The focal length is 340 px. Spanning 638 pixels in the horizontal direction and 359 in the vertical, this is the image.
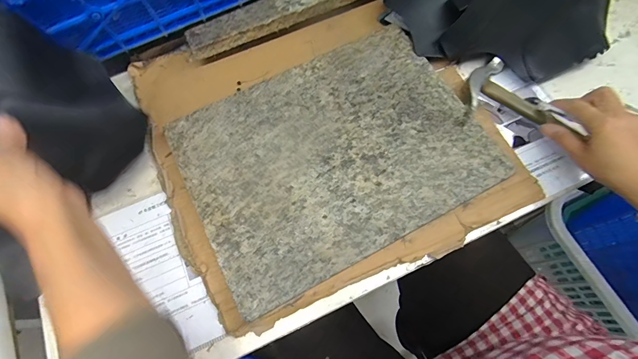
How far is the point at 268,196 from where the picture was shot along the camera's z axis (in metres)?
0.442

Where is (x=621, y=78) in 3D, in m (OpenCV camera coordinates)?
(0.477, -0.160, 0.531)

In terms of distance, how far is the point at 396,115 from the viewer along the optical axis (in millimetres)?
480

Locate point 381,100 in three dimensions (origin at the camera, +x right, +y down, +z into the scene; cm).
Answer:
(9.1, -11.5, 48.9)

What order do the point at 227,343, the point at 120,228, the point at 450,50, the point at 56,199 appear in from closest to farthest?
the point at 56,199
the point at 227,343
the point at 120,228
the point at 450,50

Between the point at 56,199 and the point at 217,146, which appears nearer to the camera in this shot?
the point at 56,199

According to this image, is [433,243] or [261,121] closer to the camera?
[433,243]

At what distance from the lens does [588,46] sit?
49.2cm

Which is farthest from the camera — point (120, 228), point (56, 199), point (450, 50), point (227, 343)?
point (450, 50)

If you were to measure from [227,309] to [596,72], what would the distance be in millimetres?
655

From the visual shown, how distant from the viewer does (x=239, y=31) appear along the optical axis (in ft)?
1.692

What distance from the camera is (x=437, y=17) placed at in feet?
1.661

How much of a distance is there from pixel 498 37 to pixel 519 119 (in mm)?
124

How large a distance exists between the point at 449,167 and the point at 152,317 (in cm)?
38.6

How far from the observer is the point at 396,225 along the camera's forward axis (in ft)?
1.393

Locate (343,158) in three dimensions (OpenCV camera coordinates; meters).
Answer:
(0.034, -0.028, 0.459)

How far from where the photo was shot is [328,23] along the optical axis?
1.807 ft

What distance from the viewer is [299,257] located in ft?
1.353

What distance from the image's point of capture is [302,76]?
0.509 meters

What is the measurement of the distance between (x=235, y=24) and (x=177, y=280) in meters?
0.383

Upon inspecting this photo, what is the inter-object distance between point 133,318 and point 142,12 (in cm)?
38.8

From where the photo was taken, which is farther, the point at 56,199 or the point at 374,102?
the point at 374,102

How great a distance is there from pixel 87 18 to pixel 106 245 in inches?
11.56
